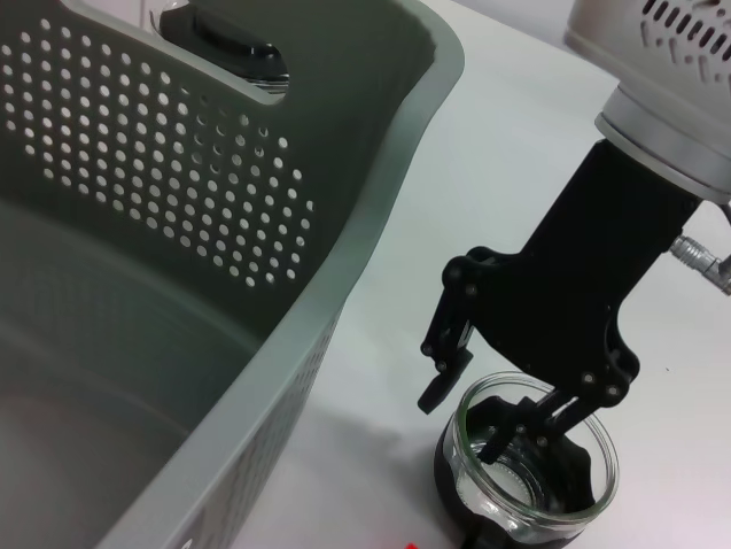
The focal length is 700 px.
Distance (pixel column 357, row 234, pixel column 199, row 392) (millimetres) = 171
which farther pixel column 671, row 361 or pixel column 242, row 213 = pixel column 671, row 361
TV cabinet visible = 0
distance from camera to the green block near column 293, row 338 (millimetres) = no green block visible
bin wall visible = 1
